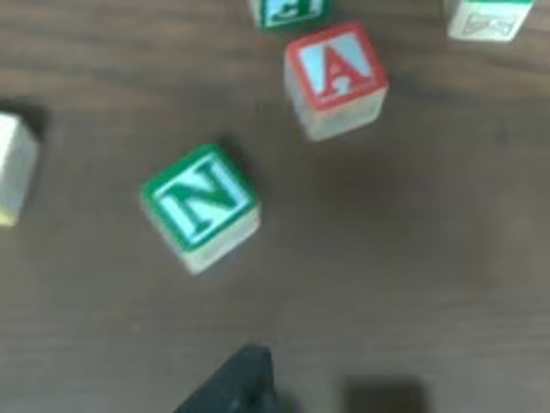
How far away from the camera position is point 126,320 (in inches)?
11.37

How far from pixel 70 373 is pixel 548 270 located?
0.570 feet

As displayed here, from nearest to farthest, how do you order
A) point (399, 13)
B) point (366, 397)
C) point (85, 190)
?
point (366, 397)
point (85, 190)
point (399, 13)

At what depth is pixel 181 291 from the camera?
0.955ft

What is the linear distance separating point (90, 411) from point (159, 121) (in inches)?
4.14

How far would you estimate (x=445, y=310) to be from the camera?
0.288 metres

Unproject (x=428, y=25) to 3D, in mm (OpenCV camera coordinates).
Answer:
(65, -77, 321)

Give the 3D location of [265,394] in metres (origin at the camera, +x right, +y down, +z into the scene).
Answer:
(-0.001, 0.021, 0.094)

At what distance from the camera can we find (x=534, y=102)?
311 mm

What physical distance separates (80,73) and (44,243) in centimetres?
6.7

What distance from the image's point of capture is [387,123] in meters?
0.308

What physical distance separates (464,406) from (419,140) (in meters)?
0.102

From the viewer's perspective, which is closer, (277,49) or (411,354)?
(411,354)

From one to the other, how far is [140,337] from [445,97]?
14.6 cm

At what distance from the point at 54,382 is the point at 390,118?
152 mm

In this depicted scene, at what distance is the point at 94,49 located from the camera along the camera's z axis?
1.043 feet

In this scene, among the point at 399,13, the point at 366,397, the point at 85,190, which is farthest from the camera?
the point at 399,13

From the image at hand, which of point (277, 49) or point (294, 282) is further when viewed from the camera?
point (277, 49)

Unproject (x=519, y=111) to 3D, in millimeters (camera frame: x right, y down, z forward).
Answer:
(101, -39, 309)

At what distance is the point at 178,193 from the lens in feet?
0.886

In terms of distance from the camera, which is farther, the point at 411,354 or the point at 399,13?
the point at 399,13

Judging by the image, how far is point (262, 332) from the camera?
11.30 inches

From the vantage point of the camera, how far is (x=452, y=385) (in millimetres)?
281
